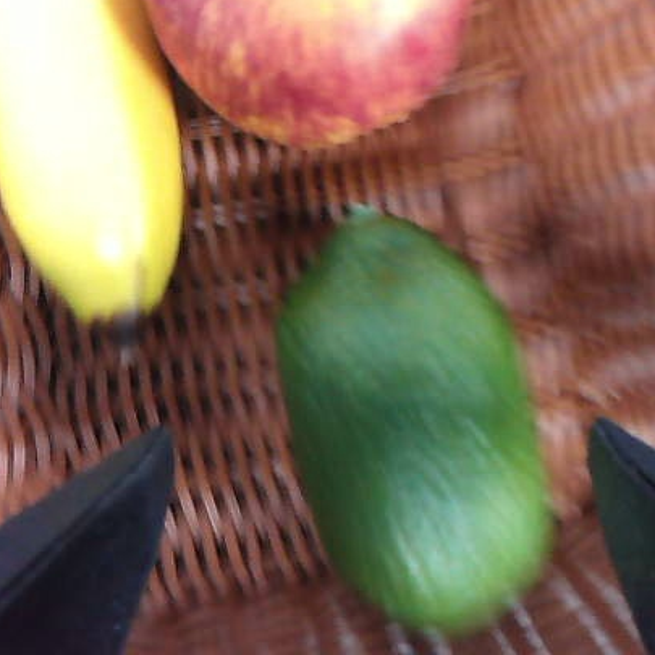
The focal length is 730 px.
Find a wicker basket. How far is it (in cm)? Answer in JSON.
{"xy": [633, 202], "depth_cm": 16.6}
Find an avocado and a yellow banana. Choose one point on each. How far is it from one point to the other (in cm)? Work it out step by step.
Avocado: pixel (413, 419), depth: about 13.5 cm
Yellow banana: pixel (67, 89), depth: about 15.2 cm
Difference in the image plane: about 9.6 cm
Depth difference = 15.2 - 13.5 = 1.7 cm
Straight-line distance = sqrt(difference in the image plane^2 + depth difference^2) = sqrt(9.6^2 + 1.7^2) = 9.7 cm
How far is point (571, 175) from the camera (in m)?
0.18
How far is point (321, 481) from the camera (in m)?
0.15
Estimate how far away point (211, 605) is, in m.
0.18
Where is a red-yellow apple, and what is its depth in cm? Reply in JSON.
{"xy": [306, 0], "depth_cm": 13.5}
